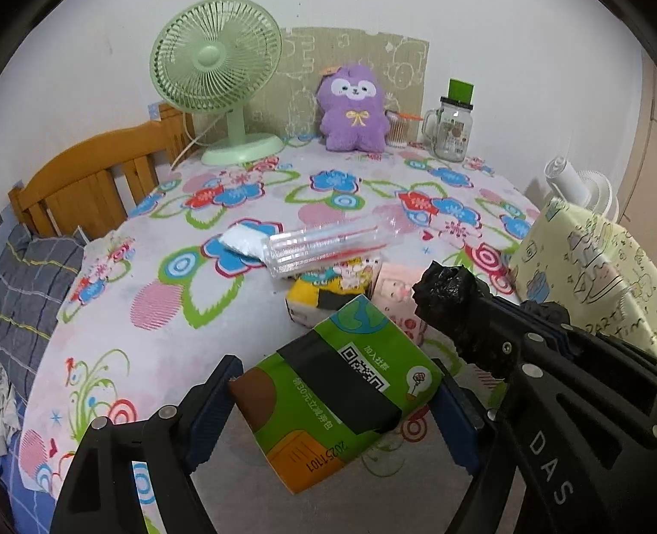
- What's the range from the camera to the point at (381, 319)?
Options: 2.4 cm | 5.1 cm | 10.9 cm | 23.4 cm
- 10.9 cm
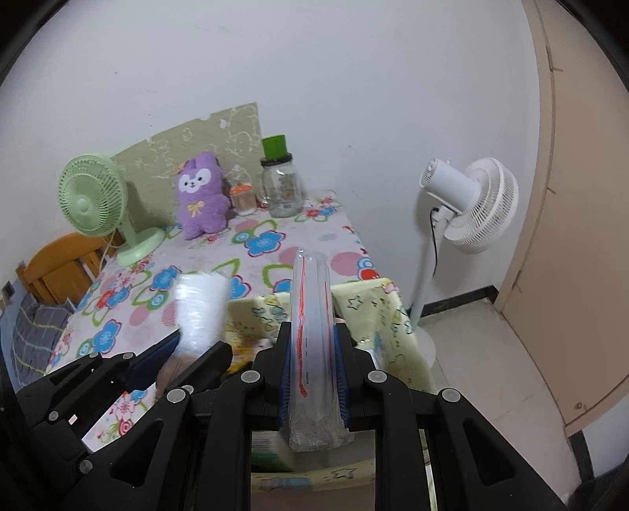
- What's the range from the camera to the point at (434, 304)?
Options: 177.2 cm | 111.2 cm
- 111.2 cm
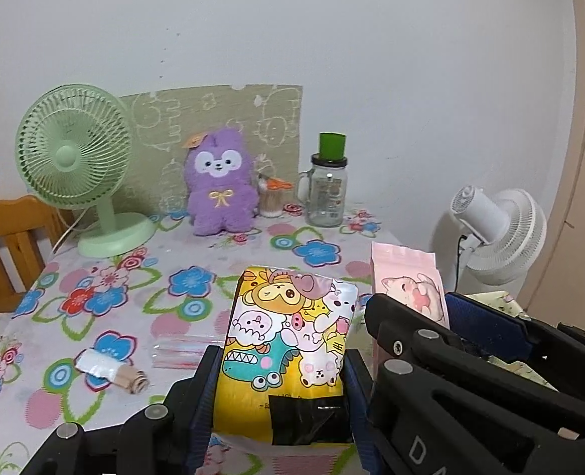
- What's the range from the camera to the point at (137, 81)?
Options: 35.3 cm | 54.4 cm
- 54.4 cm
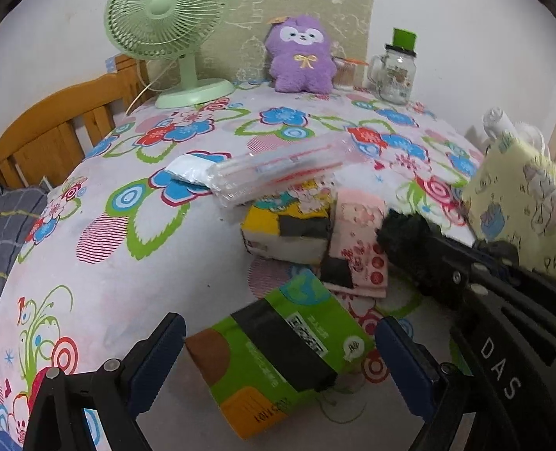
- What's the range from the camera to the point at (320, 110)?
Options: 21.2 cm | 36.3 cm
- 36.3 cm
